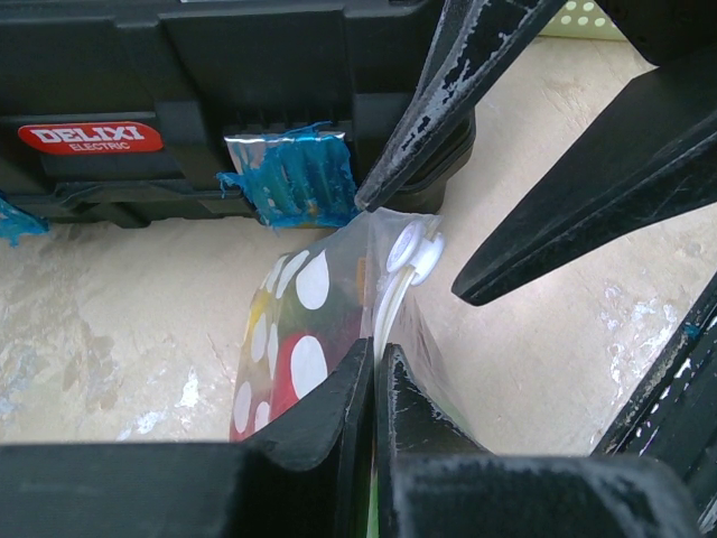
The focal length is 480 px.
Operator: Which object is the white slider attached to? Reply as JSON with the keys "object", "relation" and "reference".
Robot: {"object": "white slider", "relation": "on", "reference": "clear bag with white dots"}
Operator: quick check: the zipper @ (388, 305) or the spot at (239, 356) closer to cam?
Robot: Going with the zipper @ (388, 305).
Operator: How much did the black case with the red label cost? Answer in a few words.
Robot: Can't tell from the photo
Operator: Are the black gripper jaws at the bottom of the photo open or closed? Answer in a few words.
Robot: Closed, pinching something
